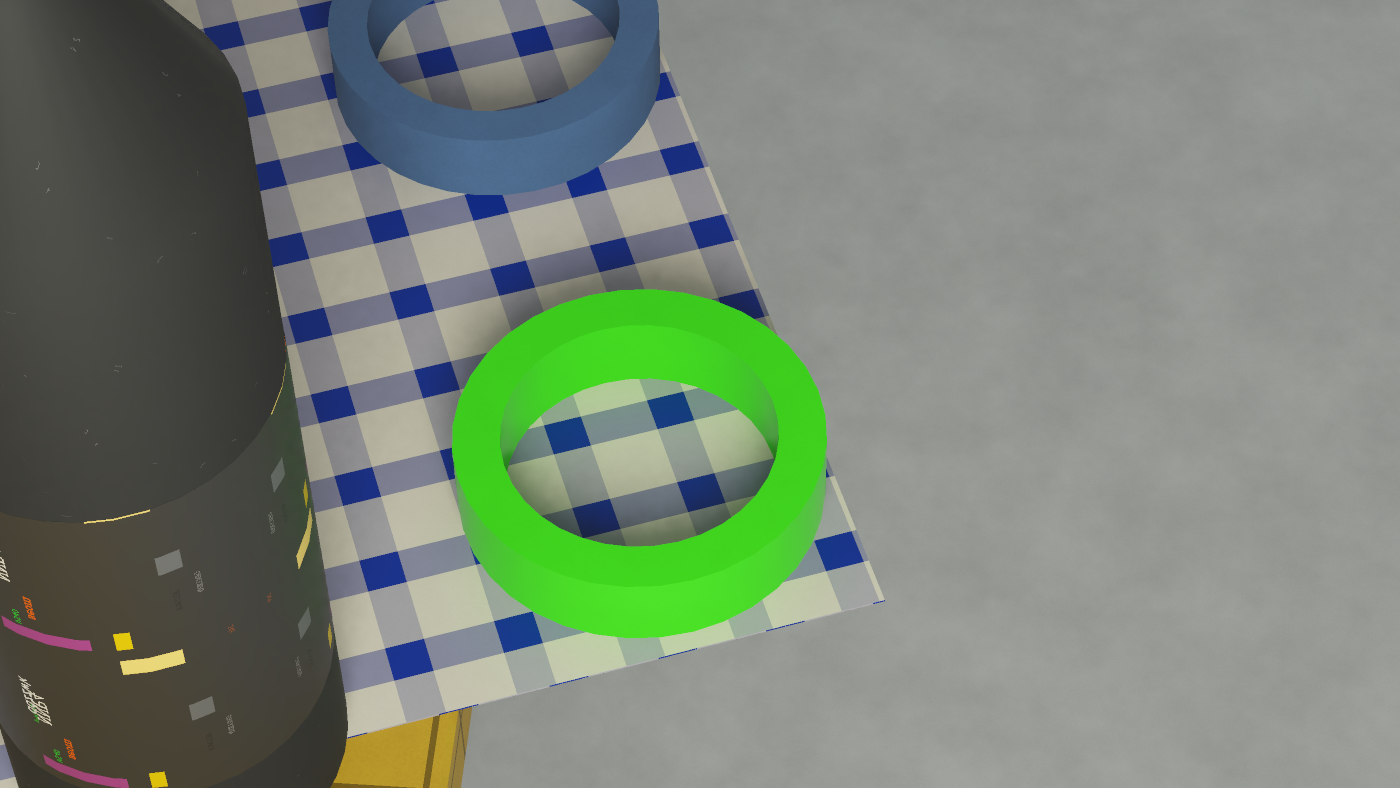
Input: Of the surface at [584, 555] and the surface at [683, 702], which sits deeper in the scene?
(A) the surface at [584, 555] (B) the surface at [683, 702]
Output: B
Input: How far does the camera sit from the surface at [535, 168]?
(A) 2.061 m (B) 0.499 m (C) 4.191 m (D) 1.014 m
Output: D
Input: How far is the surface at [535, 168] located from the surface at [584, 555]?
(A) 0.152 m (B) 0.072 m (C) 0.323 m (D) 0.034 m
Output: A
